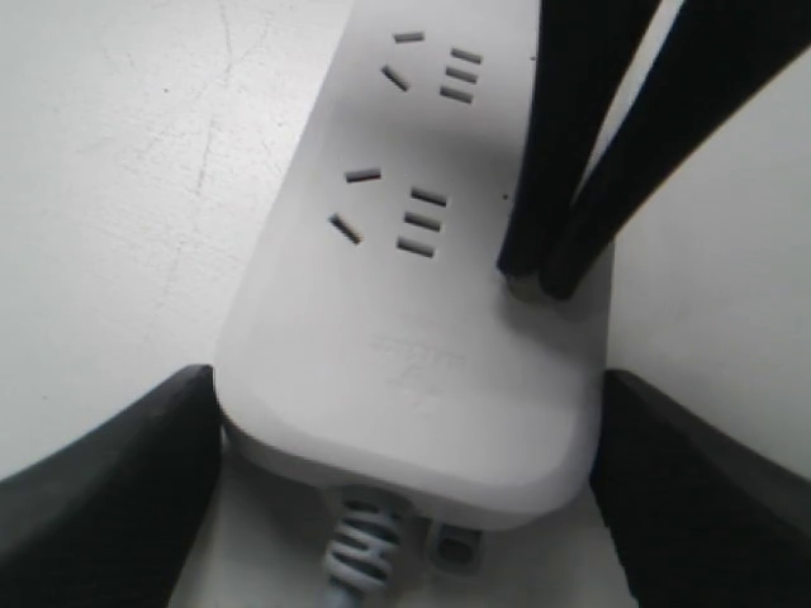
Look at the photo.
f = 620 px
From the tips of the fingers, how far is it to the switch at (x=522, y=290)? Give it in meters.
The switch at (x=522, y=290) is 0.037 m away.
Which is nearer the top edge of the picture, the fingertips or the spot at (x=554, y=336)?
The spot at (x=554, y=336) is closer to the top edge than the fingertips.
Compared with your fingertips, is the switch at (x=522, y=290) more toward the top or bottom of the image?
The switch at (x=522, y=290) is closer to the top edge than the fingertips.
